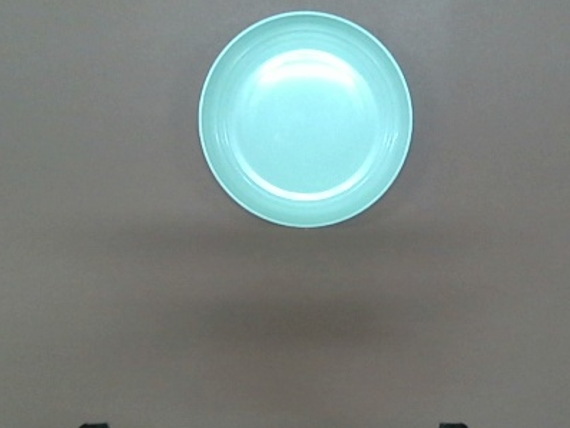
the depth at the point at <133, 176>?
The camera is 55.5 cm from the point at <133, 176>.
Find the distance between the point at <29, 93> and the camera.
Roughly 54.3 cm.
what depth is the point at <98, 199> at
It's about 56.0 cm away.
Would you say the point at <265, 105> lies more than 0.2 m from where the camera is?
yes
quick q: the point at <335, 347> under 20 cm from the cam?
no
